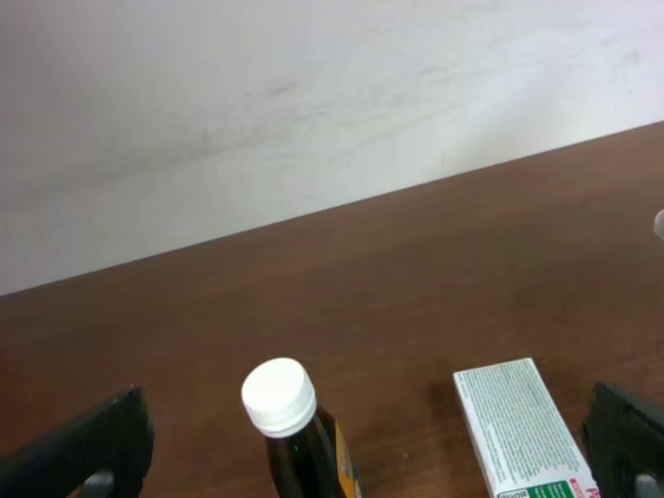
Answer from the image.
Is distance camera to point (498, 368) smaller than 5in? Answer in JSON.
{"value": false}
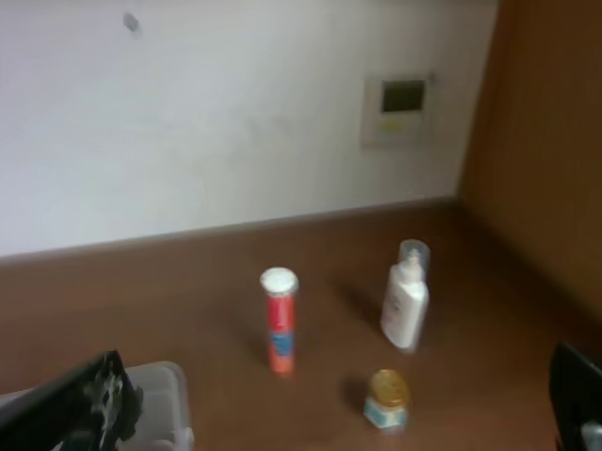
Is distance camera to point (286, 65) smaller than 50in? Answer in JSON.
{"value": true}
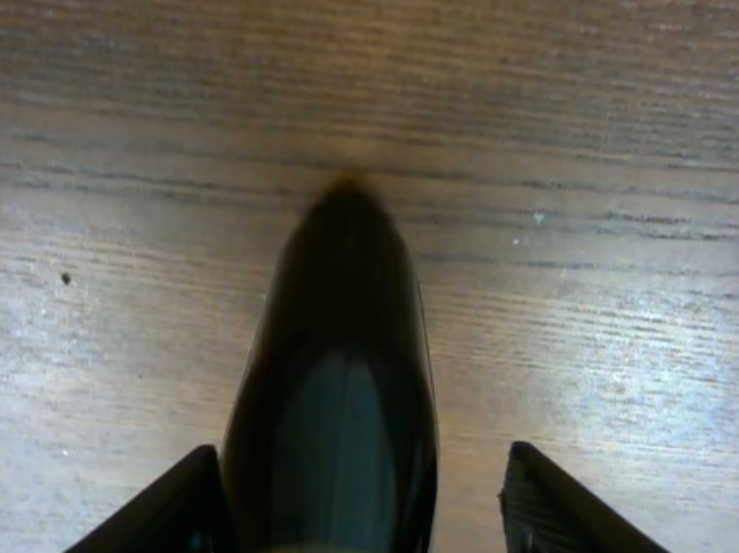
Is distance camera to point (602, 216) smaller than 6.4in? Answer in JSON.
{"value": true}
